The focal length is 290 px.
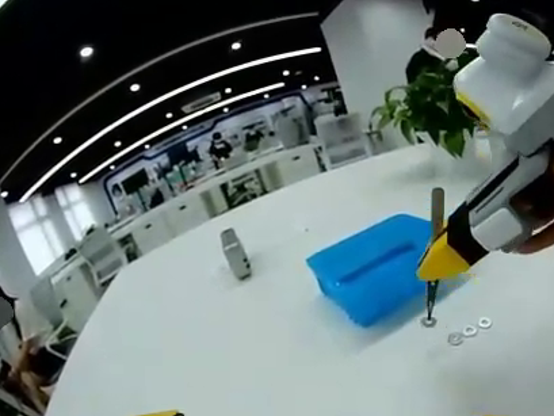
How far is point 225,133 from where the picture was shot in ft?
17.725

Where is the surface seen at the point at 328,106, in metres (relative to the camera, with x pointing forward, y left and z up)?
(5.339, -0.911, 2.034)

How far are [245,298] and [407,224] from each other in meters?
0.277

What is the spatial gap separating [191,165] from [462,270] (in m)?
5.688

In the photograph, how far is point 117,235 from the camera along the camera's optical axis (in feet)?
8.797

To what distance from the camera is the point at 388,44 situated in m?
2.544

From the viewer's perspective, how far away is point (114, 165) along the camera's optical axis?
5.357m

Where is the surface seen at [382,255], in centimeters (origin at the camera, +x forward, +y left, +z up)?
(39.5, -15.5, -6.7)

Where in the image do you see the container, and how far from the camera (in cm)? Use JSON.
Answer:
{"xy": [370, 267], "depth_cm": 38.0}

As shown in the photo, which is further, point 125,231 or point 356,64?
point 356,64

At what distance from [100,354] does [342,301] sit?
0.512 meters

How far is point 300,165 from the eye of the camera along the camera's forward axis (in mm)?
2830

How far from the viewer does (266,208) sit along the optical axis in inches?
37.08

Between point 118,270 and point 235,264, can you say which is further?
point 118,270

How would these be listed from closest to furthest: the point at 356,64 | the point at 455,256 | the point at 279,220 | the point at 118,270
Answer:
1. the point at 455,256
2. the point at 279,220
3. the point at 118,270
4. the point at 356,64

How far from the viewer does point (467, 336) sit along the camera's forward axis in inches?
8.08

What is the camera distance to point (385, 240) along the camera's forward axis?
0.397 meters

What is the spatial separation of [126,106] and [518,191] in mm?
5195

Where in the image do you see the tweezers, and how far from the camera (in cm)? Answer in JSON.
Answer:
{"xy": [436, 212], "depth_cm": 18.8}
